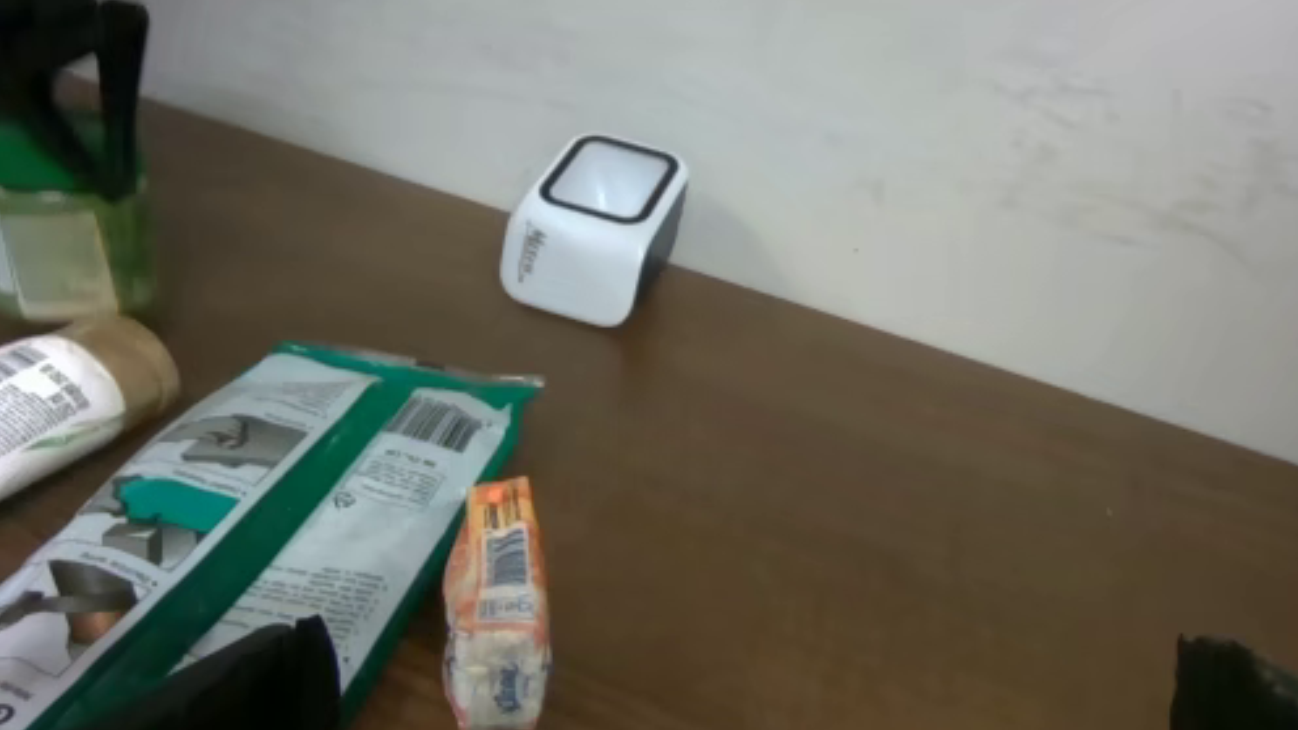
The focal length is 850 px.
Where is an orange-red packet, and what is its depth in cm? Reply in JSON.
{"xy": [495, 671], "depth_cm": 26.1}
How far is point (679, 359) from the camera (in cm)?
53.3
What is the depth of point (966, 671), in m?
0.351
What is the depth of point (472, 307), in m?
0.538
